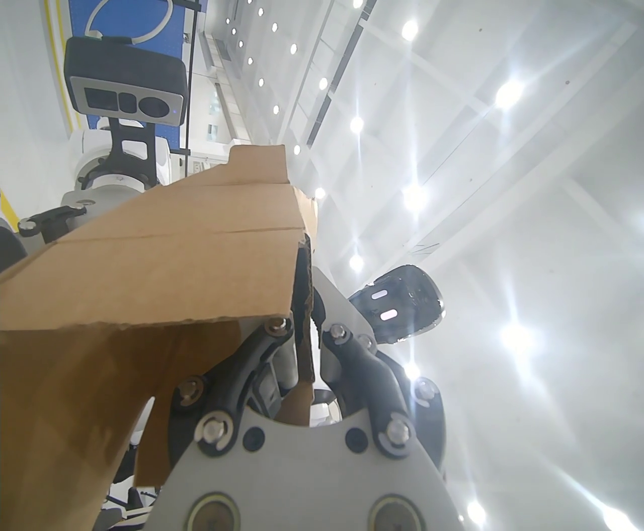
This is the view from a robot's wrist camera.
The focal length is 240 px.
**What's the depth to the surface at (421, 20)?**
Roughly 355.2 cm.

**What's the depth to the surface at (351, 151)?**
Roughly 490.6 cm.

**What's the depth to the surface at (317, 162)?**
Roughly 547.2 cm.

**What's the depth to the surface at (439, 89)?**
Roughly 370.4 cm.

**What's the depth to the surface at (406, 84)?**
Roughly 401.1 cm.

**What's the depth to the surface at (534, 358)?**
Roughly 326.0 cm.

